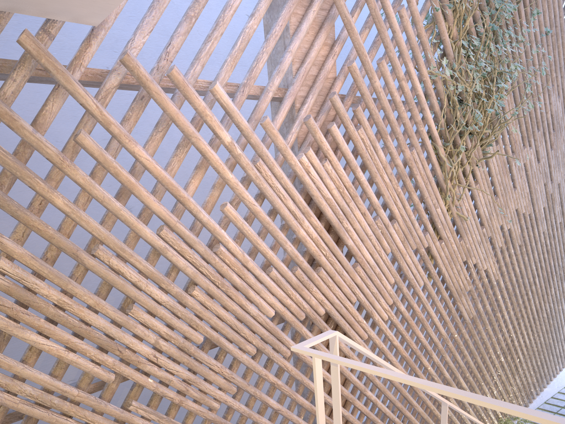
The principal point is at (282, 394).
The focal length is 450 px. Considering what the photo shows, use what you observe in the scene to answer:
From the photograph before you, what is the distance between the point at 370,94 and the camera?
186cm

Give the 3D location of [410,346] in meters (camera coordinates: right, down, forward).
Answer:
(0.70, -0.26, 2.48)

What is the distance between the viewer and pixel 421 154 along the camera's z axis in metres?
2.12

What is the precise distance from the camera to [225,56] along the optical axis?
2.88 meters

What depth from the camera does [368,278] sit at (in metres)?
2.04

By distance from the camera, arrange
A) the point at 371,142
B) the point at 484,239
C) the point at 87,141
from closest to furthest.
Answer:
the point at 87,141 < the point at 371,142 < the point at 484,239

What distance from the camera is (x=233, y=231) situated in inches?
128

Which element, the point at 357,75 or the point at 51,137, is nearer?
the point at 357,75

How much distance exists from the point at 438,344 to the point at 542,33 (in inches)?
80.1

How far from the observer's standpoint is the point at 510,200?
3.01 metres

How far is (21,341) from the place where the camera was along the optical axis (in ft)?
8.40

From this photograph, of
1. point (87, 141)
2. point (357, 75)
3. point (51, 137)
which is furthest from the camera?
point (51, 137)

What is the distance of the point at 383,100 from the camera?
1.84 metres

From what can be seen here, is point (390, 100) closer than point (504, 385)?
Yes

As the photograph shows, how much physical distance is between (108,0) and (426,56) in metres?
1.60

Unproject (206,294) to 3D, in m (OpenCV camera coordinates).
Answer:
(-0.24, -0.32, 1.43)

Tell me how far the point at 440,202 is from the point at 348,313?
91 cm

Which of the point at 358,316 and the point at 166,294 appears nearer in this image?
the point at 166,294

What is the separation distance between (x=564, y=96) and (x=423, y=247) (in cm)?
218

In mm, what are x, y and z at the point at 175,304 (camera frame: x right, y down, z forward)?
(-318, -268, 1351)

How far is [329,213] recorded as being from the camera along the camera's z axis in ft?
5.75

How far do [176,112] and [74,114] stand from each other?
1655 millimetres

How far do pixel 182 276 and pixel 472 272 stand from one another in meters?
1.88
